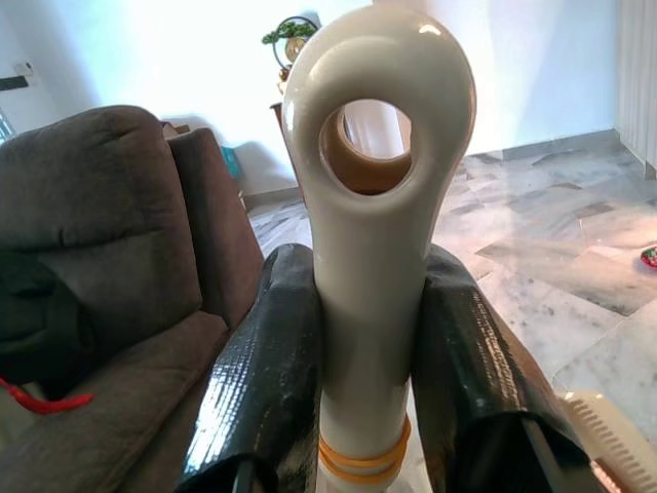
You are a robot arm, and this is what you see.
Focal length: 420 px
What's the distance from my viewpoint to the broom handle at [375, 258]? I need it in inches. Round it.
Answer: 3 inches
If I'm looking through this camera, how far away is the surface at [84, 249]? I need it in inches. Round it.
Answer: 32 inches
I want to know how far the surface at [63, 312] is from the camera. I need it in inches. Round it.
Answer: 29 inches
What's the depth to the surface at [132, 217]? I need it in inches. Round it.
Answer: 31 inches
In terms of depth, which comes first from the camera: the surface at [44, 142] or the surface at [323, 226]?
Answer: the surface at [323, 226]
